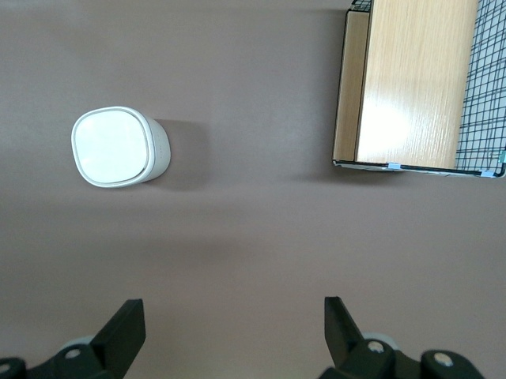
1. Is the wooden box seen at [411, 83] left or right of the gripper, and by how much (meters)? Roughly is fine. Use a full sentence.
The lateral move that lines the hand up with the wooden box seen at [411, 83] is 0.24 m right.
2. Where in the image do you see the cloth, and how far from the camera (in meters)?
I'd need a view that shows the cloth, and this one doesn't.
